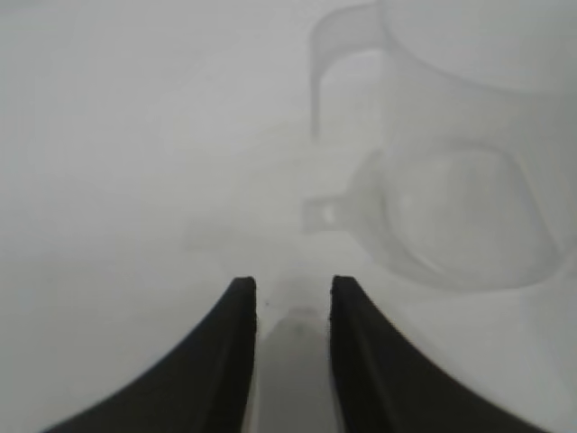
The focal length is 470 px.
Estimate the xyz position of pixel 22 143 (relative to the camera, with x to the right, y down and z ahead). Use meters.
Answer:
(-0.128, -0.028, 0.220)

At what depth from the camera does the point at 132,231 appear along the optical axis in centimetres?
17.7

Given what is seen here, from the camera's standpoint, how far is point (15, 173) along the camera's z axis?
0.207m

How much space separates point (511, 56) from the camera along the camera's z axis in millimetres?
224

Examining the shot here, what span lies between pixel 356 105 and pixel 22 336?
6.21 inches

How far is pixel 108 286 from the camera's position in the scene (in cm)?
16.2

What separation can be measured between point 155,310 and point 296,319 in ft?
0.153

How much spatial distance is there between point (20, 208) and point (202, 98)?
9.4cm

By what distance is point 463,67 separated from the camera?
0.223 m

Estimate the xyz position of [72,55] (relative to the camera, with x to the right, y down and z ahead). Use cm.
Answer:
(-12.8, -8.6, 27.0)

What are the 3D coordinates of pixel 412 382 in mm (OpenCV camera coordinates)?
(19, 28, 75)

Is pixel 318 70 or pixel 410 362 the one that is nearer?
pixel 410 362

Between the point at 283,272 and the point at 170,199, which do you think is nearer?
the point at 283,272

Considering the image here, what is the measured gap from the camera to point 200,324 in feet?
0.310

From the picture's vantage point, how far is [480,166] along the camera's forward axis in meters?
0.180

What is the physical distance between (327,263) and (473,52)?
0.141m

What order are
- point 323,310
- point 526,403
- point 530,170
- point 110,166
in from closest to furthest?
point 526,403 → point 323,310 → point 530,170 → point 110,166

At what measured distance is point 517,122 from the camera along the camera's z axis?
0.194m

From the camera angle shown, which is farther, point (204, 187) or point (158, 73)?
point (158, 73)

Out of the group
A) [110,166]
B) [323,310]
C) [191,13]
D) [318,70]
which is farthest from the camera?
[191,13]

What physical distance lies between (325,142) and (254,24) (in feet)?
0.366

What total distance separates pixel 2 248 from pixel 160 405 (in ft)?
0.476

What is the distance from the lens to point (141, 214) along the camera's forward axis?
183mm
